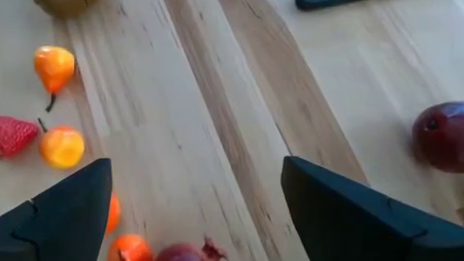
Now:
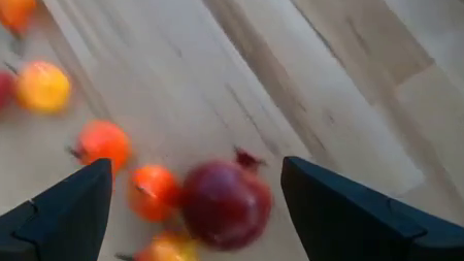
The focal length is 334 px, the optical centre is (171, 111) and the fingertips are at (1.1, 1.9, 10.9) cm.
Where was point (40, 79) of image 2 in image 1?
[61, 137]
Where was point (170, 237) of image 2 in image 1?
out of view
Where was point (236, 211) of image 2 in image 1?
out of view
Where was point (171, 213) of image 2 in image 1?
out of view
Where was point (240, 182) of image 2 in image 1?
out of view
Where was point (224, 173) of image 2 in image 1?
[191, 258]
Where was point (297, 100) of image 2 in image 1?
[265, 209]
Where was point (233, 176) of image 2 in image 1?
out of view
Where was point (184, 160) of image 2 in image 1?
[161, 237]
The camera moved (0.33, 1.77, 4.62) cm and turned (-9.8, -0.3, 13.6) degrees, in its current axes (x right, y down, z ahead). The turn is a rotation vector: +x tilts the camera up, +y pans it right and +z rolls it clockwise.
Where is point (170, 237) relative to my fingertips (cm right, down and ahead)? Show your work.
Same point in image 1: out of view, so can't triangulate
Depth ≈ 18.0 cm
Right of the camera = (x - centre x) × depth / focal length = (170 - 171) × 18.0 / 334 = -0.1 cm
Down from the camera = (y - centre y) × depth / focal length = (237 - 111) × 18.0 / 334 = 6.8 cm
Offset = (right, down, depth) - fingertips = (-0.1, 6.8, 18.0) - (1.1, 1.9, 10.9) = (-1.2, 4.9, 7.1) cm
Would the fingertips close on that exact spot? no
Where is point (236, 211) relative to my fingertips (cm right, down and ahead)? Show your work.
Same point in image 1: out of view, so can't triangulate
Depth ≈ 15.8 cm
Right of the camera = (x - centre x) × depth / focal length = (236 - 171) × 15.8 / 334 = 3.1 cm
Down from the camera = (y - centre y) × depth / focal length = (211 - 111) × 15.8 / 334 = 4.7 cm
Offset = (right, down, depth) - fingertips = (3.1, 4.7, 15.8) - (1.1, 1.9, 10.9) = (2.0, 2.8, 4.9) cm
Would the fingertips close on that exact spot? no
